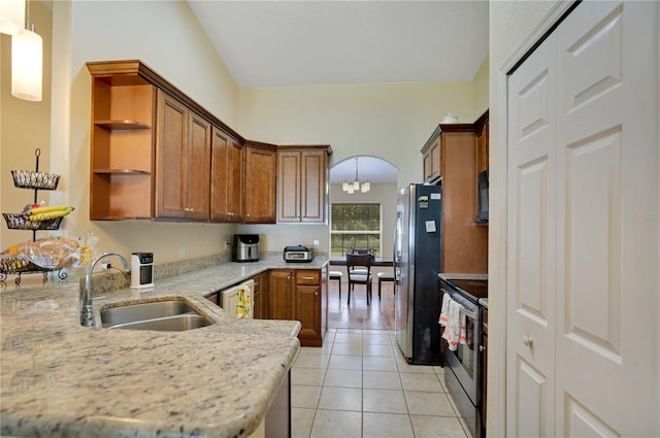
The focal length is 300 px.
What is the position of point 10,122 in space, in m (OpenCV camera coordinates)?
(-2.24, -0.68, 2.13)

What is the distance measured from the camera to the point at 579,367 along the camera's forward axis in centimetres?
96

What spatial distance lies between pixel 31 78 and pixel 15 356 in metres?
1.37

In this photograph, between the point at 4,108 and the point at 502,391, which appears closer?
the point at 502,391

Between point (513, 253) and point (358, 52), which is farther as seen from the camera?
point (358, 52)

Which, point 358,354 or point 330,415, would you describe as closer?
point 330,415

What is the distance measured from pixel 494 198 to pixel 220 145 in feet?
8.20

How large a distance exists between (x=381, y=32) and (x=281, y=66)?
1314 millimetres

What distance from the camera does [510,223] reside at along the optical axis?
139 cm

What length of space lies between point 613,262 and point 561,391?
51 centimetres

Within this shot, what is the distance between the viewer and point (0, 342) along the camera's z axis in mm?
777

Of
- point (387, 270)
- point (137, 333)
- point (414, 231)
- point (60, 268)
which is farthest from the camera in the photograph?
point (387, 270)

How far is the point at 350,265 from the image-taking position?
18.2 feet

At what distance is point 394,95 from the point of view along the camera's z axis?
4.08 meters

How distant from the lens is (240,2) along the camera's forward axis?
9.43ft

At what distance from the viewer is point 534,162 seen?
4.00ft

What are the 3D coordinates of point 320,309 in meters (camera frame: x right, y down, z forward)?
(-0.11, 1.04, 3.47)

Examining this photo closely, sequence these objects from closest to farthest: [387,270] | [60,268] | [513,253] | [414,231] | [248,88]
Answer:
1. [513,253]
2. [60,268]
3. [414,231]
4. [248,88]
5. [387,270]

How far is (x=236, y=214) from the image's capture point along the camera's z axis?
342 centimetres

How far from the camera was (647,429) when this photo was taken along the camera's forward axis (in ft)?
2.46

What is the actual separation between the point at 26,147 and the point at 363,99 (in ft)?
11.4

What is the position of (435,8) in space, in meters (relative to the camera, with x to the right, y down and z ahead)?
(1.00, -2.00, 2.88)

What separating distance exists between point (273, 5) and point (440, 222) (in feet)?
8.59
